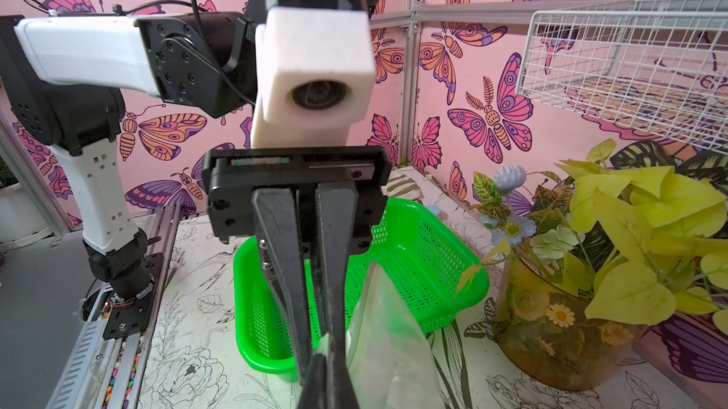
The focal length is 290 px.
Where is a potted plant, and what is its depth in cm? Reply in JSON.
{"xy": [624, 248], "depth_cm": 24.3}
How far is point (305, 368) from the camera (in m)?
0.117
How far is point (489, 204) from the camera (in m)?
0.377
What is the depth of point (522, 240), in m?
0.364
